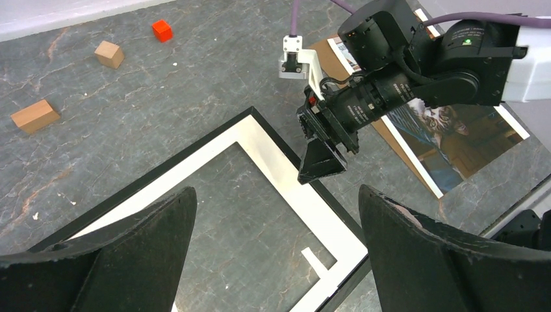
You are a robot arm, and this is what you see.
which one is more distant the surface at [134, 50] or the surface at [151, 218]
surface at [134, 50]
How far are the surface at [349, 196] and the surface at [431, 283] from each other (cm)? Round it.
42
What distance separates the surface at [431, 283] from the camera (cm)? Round it.
8
Of the surface at [349, 196] and the surface at [518, 123], which lies nearer to the camera?
surface at [349, 196]
Depth to the surface at [107, 57], please. I need it in cm. Round it.
47
distance camera the surface at [55, 238]
I need it in cm. Round it.
39
